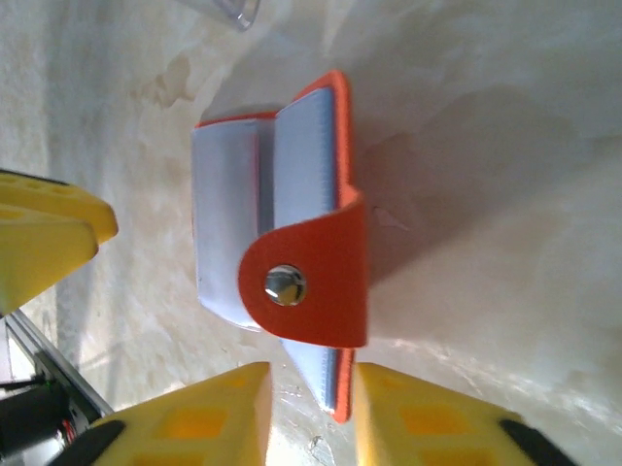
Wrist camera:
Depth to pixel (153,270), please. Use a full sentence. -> Measured from the camera, pixel (153,270) is 26.8 cm away.
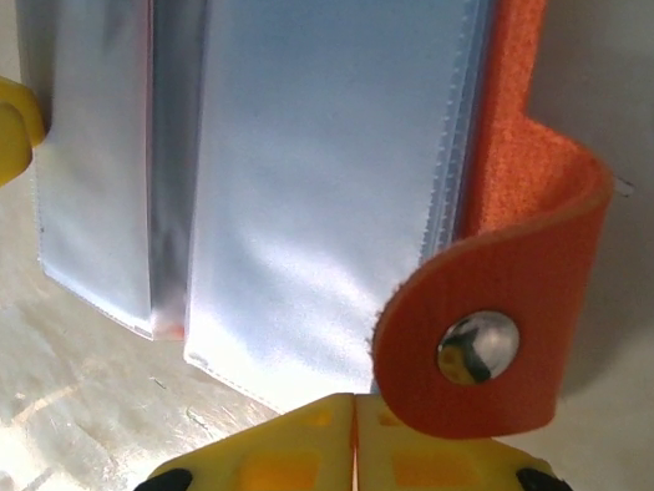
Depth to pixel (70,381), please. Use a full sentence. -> Measured from the camera, pixel (70,381) is 18.8 cm away.
